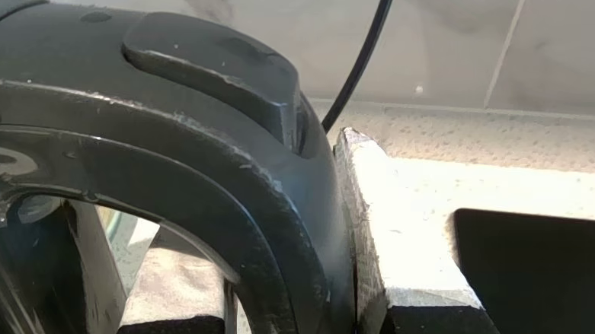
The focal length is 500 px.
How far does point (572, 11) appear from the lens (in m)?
0.352

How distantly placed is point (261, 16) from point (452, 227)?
0.683ft

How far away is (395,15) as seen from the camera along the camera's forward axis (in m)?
0.362

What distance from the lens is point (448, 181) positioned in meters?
0.403

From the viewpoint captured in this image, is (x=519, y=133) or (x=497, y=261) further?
(x=519, y=133)

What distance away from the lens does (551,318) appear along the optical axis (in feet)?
1.042

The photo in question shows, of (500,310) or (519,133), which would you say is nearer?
(500,310)

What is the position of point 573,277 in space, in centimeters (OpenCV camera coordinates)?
(17.9, 7.2, 34.1)

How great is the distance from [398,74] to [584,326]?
8.18 inches

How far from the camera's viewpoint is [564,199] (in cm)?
39.4

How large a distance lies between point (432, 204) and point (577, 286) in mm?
105

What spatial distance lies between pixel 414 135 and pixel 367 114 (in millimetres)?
41

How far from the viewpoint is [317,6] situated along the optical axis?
1.184ft

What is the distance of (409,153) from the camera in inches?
16.22

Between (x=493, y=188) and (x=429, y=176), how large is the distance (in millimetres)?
48

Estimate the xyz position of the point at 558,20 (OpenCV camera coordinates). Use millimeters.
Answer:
(176, -100, 356)

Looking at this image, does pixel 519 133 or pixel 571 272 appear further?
pixel 519 133

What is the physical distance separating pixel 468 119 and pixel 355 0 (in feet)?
0.445

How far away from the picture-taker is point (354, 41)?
14.77 inches

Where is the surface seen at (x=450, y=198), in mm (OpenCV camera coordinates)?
(115, 25, 391)

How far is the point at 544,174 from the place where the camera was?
0.410 metres
